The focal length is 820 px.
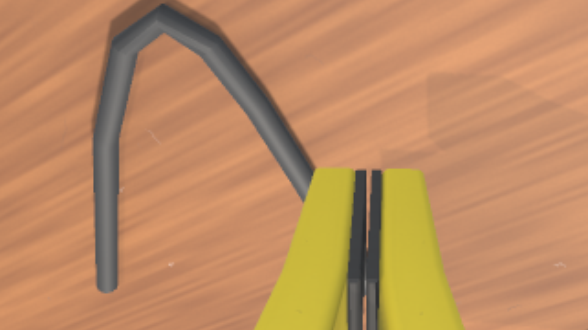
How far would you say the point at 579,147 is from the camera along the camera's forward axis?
16.3 centimetres

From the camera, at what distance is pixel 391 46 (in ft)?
0.521

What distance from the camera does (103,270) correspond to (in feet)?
0.735

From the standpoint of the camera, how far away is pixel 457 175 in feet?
0.582

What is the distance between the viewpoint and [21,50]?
0.185 metres

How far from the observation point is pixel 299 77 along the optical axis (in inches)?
6.70

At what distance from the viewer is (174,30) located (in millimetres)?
163

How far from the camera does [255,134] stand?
18.5 cm
